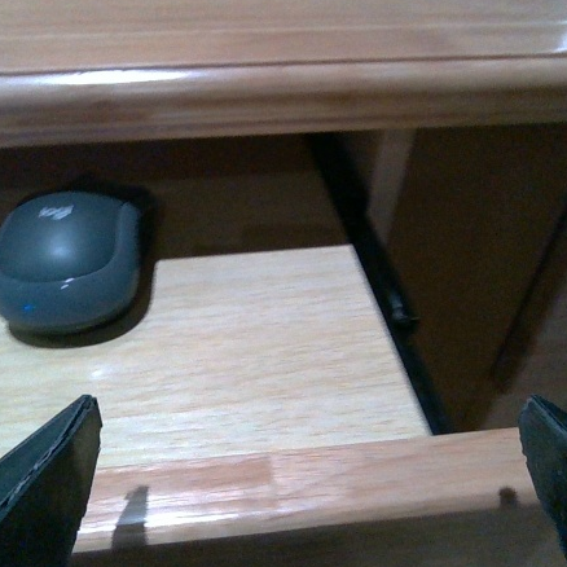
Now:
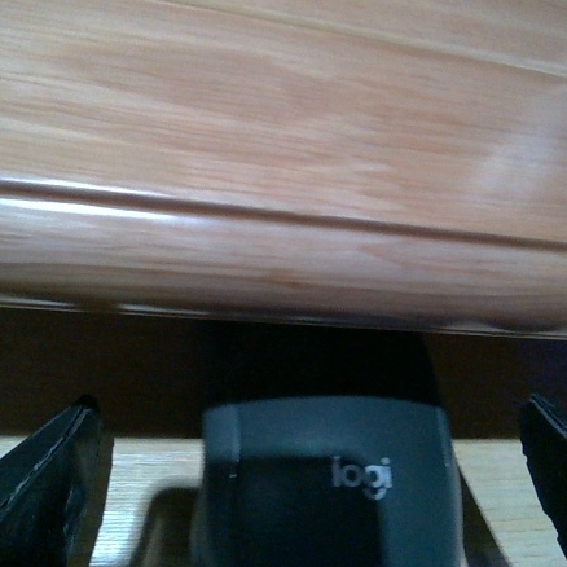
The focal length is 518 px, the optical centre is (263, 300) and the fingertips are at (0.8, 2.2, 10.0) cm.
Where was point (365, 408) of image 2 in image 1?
[72, 194]
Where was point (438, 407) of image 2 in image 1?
[127, 202]
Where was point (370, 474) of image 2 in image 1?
[60, 210]
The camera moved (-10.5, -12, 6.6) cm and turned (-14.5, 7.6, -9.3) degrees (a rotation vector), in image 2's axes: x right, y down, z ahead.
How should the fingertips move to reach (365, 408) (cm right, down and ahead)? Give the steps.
In image 1: (72, 194)
Lens distortion: small
Corrected for the turn = (72, 194) rotated by (14.5, -7.6, 9.3) degrees = (0, -7)
Shift in y = -7 - 408 = -415 px
Pixels from centre = -7 - 300 = -307 px
Depth = (focal length × move down - pixels from centre × move ahead) / shift = (518 × (-12) - (-307) × 6.6) / (-415) = (-6216 - (-2026.2)) / (-415) = -4189.8 / (-415) = 10.1 cm
Right of the camera = (x - centre x) × depth / focal length = (365 - 263) × 10.1 / 518 = 2.0 cm
Down from the camera = (y - centre y) × depth / focal length = (408 - 300) × 10.1 / 518 = 2.1 cm
Offset = (right, down, depth) - fingertips = (2.0, 2.1, 10.1) - (0.8, 2.2, 10.0) = (1.2, -0.1, 0.1) cm
Between the fingers? yes
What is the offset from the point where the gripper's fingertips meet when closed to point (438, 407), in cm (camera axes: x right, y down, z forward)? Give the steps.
In image 1: (127, 202)
Lens distortion: small
Corrected for the turn = (127, 202) rotated by (14.5, -7.6, 9.3) degrees = (66, 17)
Shift in y = 17 - 407 = -390 px
Pixels from centre = 17 - 300 = -283 px
Depth = (focal length × move down - pixels from centre × move ahead) / shift = (518 × (-12) - (-283) × 6.6) / (-390) = (-6216 - (-1867.8)) / (-390) = -4348.2 / (-390) = 11.1 cm
Right of the camera = (x - centre x) × depth / focal length = (438 - 263) × 11.1 / 518 = 3.8 cm
Down from the camera = (y - centre y) × depth / focal length = (407 - 300) × 11.1 / 518 = 2.3 cm
Offset = (right, down, depth) - fingertips = (3.8, 2.3, 11.1) - (0.8, 2.2, 10.0) = (3.0, 0.1, 1.1) cm
Between the fingers? maybe
